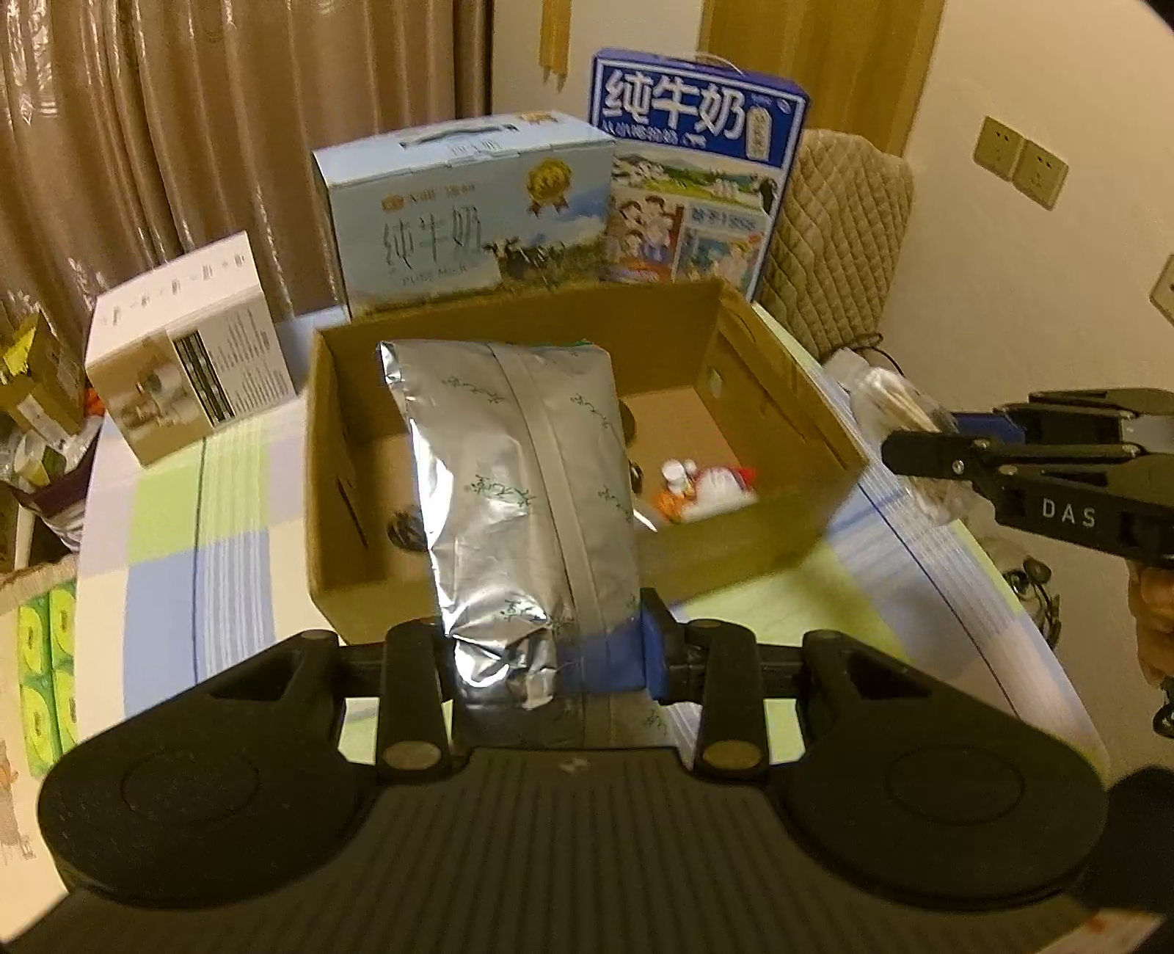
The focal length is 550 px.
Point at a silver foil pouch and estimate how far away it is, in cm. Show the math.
Location: (515, 435)
Endpoints: (429, 556), (632, 524)
Size in pixels = sqrt((632 - 429)^2 + (556 - 524)^2) = 206 px
Physical size: about 4.7 cm
Depth = focal length * physical size / size in pixels = 550 * 4.7 / 206 = 12.5 cm
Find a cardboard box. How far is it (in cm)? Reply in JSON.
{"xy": [185, 352], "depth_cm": 37.1}
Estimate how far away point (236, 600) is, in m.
0.35
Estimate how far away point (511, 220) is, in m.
0.47
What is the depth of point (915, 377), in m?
0.90
